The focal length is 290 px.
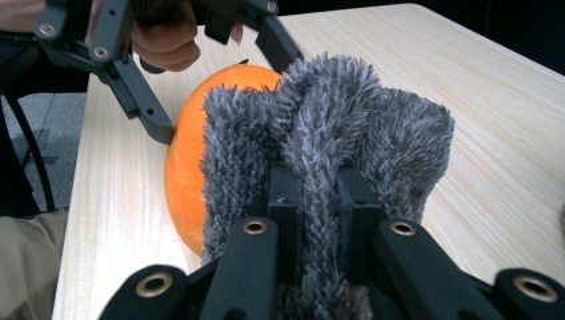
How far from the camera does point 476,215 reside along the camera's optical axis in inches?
9.15

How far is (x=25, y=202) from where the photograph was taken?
428mm

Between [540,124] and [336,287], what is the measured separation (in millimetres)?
373

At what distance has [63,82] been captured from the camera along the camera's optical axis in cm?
114.3

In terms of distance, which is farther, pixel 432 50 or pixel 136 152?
pixel 432 50

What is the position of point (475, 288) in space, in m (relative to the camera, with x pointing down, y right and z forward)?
(0.022, 0.034, 0.050)

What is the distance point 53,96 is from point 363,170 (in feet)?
6.12

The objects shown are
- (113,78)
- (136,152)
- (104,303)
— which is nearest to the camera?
(113,78)

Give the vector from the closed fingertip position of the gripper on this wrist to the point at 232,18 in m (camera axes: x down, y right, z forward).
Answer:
(-0.097, -0.041, 0.071)

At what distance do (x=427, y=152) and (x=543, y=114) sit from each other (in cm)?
35.5

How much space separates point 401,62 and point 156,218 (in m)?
0.38

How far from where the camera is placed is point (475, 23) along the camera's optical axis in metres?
1.36

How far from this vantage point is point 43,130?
4.276ft

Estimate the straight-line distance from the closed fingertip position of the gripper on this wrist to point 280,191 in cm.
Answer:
3.7

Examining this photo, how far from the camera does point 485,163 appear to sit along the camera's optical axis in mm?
274

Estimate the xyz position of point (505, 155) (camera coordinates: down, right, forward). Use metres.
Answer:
(-0.005, 0.220, 0.283)

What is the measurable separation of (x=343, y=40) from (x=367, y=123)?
1.360ft

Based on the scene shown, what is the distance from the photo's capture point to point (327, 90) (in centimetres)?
8.4

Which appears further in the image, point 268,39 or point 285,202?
point 268,39

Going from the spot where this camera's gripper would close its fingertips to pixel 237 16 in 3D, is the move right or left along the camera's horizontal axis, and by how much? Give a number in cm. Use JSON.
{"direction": "left", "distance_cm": 3.7}

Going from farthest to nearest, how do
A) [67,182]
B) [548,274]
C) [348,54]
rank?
[67,182] > [348,54] > [548,274]

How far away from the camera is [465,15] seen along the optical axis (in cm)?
134.3

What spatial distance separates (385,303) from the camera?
6.5cm

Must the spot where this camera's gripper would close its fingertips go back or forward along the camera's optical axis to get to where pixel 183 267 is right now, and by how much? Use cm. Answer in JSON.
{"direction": "forward", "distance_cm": 8.3}

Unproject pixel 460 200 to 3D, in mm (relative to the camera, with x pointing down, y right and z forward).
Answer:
(34, 150, 242)

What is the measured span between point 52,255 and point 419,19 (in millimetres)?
651

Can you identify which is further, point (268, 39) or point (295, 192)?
point (268, 39)
